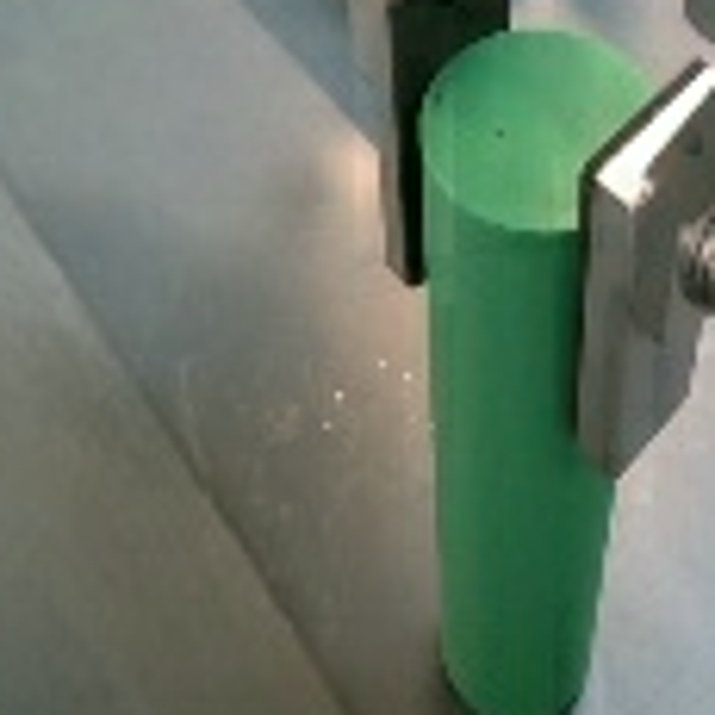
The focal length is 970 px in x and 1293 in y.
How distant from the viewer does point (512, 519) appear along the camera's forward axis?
6.19 inches

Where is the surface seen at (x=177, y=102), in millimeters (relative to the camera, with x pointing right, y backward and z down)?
(-53, -311, -57)

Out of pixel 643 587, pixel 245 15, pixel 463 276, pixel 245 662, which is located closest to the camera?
pixel 463 276

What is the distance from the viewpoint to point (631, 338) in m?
0.122

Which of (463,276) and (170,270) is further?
(170,270)

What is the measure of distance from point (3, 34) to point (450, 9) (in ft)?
0.765

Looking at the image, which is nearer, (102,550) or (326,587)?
(102,550)

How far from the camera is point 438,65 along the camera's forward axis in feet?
0.469

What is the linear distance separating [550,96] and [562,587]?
67 millimetres

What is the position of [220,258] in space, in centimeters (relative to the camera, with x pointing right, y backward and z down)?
(-3.6, -27.4, -2.0)

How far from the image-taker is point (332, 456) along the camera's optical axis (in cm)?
23.5

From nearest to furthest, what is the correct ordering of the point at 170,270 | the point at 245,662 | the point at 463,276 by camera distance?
the point at 463,276 → the point at 245,662 → the point at 170,270

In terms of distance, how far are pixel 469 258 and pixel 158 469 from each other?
10.5 cm

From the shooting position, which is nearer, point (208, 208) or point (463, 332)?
point (463, 332)

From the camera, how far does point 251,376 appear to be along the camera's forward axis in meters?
0.251

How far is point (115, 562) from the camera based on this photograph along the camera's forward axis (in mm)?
182

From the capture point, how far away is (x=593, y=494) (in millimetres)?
157

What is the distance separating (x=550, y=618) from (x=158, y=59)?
0.675ft

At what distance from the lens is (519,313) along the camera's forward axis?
0.132 m

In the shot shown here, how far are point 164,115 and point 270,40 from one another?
0.132 ft

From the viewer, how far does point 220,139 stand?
30.0cm

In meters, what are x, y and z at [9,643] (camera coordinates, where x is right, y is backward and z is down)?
(-0.053, -0.153, 0.033)

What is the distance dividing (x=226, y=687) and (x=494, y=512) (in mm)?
54
